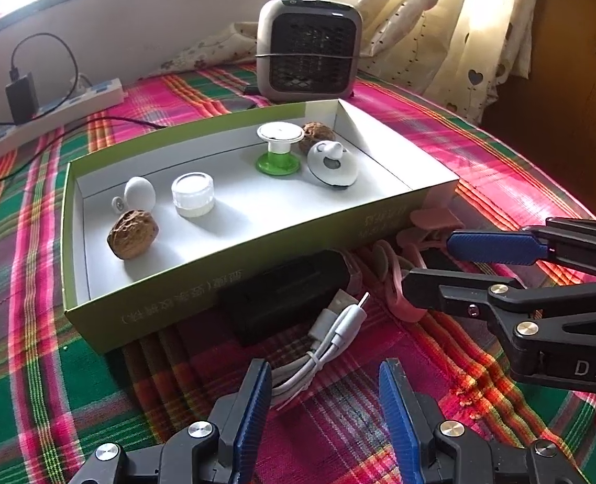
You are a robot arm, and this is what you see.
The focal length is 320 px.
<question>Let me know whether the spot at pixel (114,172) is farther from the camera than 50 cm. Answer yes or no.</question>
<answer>no</answer>
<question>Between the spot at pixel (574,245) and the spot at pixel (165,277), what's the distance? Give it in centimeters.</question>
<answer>19.4 cm</answer>
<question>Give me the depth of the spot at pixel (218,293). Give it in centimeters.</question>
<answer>14.4 cm</answer>
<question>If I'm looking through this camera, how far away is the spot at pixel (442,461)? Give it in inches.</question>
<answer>2.3 in</answer>
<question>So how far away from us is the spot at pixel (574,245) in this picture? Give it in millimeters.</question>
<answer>121 mm</answer>
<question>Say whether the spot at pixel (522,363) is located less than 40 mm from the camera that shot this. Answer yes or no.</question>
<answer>no</answer>
